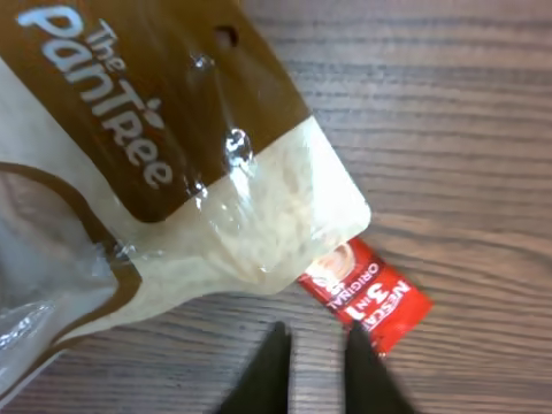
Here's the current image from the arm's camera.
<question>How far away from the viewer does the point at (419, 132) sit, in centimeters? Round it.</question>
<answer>Roughly 14 cm.</answer>
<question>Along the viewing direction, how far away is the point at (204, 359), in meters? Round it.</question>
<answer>Roughly 0.16 m.</answer>
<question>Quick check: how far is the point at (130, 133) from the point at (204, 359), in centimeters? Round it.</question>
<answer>Roughly 9 cm.</answer>
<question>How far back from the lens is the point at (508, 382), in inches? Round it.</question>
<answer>Roughly 7 in.</answer>
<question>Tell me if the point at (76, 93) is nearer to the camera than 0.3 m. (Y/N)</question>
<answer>Y.</answer>
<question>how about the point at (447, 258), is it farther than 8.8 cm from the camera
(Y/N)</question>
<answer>Y.</answer>
